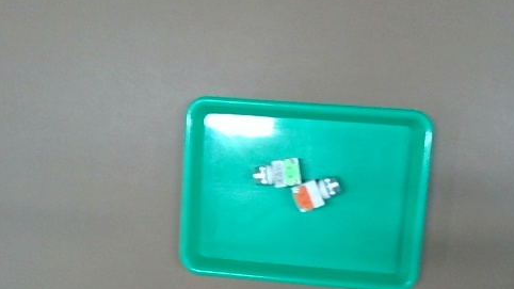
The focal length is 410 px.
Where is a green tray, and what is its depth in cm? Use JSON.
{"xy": [226, 236], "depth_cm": 60.7}
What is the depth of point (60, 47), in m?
0.592
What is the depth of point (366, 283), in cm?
58.5
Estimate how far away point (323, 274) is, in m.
0.595
